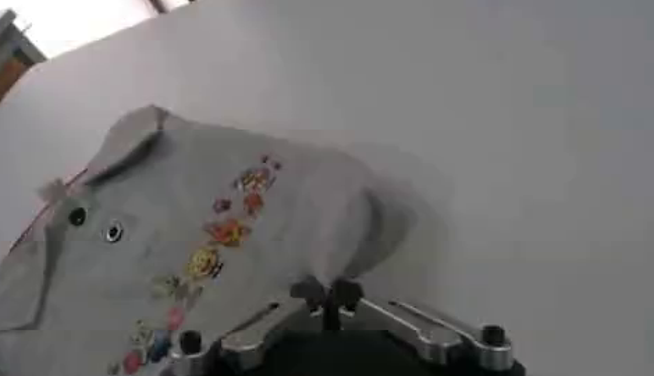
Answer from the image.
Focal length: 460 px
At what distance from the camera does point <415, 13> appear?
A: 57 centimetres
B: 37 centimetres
B
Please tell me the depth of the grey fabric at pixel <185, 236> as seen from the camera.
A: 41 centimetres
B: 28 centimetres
B
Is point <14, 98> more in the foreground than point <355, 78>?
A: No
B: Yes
A
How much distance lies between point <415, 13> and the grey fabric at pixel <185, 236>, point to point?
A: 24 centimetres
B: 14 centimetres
A
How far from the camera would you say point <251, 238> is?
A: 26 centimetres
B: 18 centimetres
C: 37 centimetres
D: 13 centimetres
A
